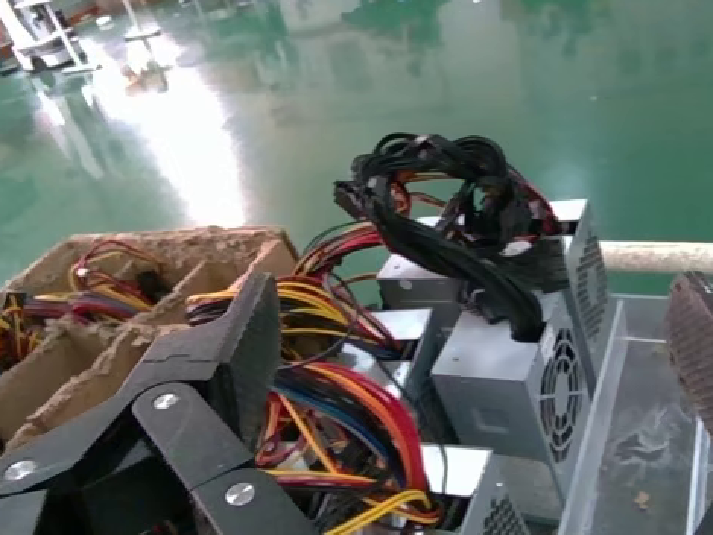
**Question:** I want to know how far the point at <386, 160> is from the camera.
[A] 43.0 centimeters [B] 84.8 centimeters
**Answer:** A

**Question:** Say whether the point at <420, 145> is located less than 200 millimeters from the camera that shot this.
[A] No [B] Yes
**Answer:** A

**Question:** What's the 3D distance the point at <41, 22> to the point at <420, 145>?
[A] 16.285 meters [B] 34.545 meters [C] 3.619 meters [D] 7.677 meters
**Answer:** D

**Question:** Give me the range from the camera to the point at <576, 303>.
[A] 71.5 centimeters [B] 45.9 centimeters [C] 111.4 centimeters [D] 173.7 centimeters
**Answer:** B

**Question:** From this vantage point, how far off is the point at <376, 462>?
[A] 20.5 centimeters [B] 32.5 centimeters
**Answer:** B

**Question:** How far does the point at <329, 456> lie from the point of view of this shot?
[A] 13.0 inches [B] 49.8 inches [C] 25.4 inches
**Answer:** A

